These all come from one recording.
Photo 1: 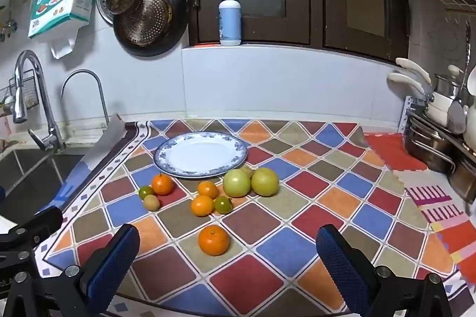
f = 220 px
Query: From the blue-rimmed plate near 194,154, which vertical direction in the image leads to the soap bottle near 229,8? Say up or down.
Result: up
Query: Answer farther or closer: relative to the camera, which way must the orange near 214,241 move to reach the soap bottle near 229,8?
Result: farther
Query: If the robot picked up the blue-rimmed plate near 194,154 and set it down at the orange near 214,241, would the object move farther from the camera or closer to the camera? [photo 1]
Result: closer
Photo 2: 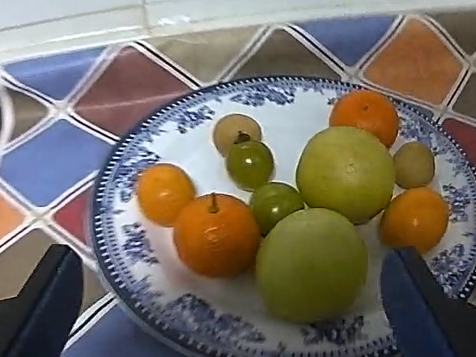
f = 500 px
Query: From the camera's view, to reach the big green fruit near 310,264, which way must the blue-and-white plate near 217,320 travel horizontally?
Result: right
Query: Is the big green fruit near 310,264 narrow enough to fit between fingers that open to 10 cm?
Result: Yes
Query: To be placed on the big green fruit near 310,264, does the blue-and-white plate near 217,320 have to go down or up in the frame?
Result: up
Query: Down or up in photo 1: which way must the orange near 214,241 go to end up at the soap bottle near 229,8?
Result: up
